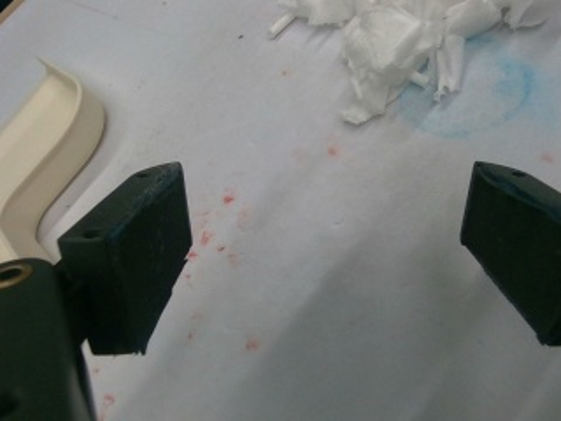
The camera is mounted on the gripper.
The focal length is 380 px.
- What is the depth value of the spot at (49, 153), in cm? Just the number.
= 18.4
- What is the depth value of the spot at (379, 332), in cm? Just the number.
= 10.9
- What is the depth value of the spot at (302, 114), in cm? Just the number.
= 15.8
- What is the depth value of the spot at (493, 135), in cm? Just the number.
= 12.0
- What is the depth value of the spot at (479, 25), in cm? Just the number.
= 13.8
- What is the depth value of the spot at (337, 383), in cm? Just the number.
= 10.8
